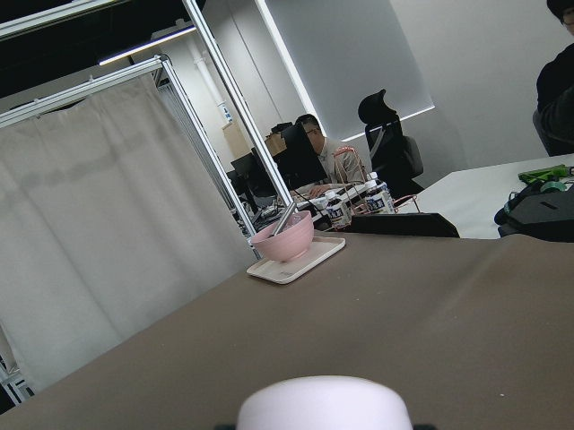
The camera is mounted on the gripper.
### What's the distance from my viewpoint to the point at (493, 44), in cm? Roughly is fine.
The depth is 261 cm.

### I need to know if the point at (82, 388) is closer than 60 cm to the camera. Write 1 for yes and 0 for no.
0

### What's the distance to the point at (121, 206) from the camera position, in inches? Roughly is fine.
The camera is 71 in from the point at (121, 206).

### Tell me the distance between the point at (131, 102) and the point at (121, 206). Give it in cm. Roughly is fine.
I get 47 cm.

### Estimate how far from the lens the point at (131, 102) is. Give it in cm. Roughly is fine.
Roughly 186 cm from the viewpoint.

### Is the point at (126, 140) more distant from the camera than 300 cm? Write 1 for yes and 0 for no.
0

